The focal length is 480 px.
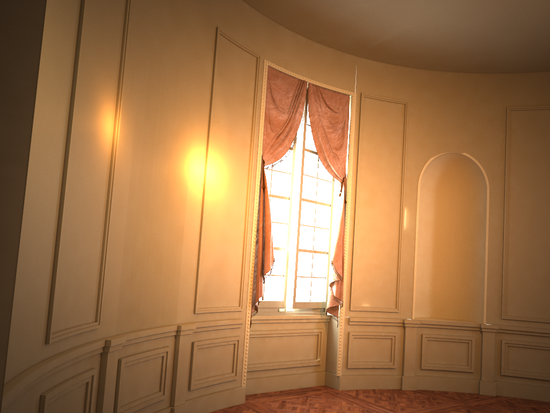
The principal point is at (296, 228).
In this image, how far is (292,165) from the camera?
5867 millimetres

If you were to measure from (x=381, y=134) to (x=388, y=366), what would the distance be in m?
3.01

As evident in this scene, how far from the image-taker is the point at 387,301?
6.17 metres

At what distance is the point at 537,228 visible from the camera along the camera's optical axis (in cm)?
618

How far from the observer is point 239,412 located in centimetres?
471

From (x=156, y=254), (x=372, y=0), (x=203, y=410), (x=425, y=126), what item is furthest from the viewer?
(x=425, y=126)

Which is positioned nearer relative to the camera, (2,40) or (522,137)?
(2,40)

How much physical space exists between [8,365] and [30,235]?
1.90 ft

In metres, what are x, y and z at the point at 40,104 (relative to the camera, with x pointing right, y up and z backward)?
(-1.18, 0.57, -2.18)

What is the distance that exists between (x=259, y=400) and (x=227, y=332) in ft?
2.96

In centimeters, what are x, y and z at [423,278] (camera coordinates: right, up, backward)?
(177, -70, -667)

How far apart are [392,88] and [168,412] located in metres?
4.78

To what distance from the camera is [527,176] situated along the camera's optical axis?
20.6ft

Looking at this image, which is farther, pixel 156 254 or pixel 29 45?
pixel 156 254

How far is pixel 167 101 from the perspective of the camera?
4.06 metres

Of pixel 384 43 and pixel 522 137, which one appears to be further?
pixel 522 137

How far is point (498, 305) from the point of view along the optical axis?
20.4 ft

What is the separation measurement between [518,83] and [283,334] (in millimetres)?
4554

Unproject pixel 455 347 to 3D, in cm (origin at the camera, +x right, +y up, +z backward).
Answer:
(206, -155, -622)

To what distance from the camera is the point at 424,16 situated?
5181 mm

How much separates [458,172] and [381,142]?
1.30 meters

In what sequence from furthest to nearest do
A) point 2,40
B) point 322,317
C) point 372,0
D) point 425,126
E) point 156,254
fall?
1. point 425,126
2. point 322,317
3. point 372,0
4. point 156,254
5. point 2,40

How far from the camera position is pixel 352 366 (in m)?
5.93
